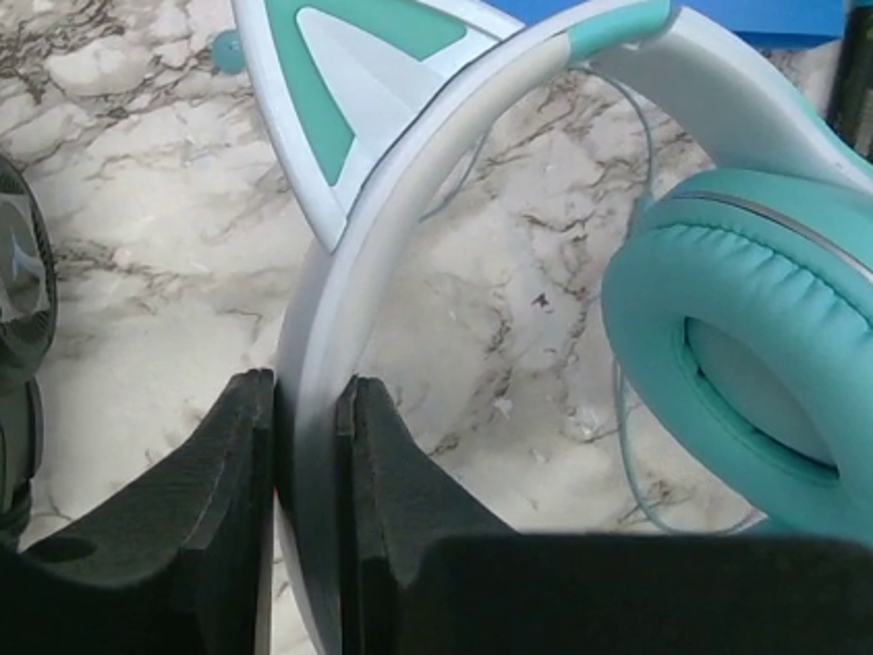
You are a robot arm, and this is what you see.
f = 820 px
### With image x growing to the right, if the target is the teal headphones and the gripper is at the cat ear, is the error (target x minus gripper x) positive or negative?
positive

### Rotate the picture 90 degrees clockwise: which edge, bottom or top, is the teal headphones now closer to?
bottom

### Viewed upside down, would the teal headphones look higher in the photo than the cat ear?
yes

